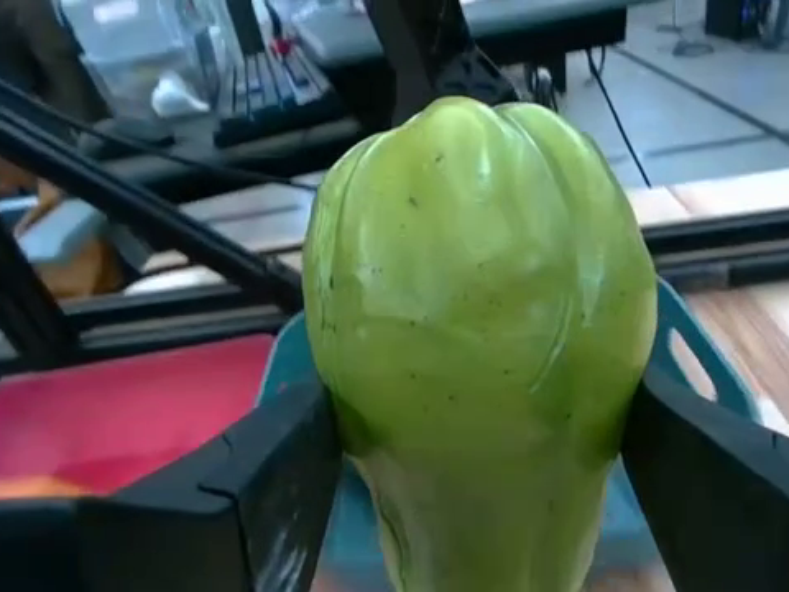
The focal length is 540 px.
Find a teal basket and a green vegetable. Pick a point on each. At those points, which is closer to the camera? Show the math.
Teal basket: pixel (350, 559), depth ≈ 22.4 cm
Green vegetable: pixel (482, 278), depth ≈ 8.4 cm
Depths: 8.4 < 22.4
Answer: green vegetable
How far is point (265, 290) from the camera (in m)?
0.373
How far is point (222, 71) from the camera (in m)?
0.845
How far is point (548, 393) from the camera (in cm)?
8.6
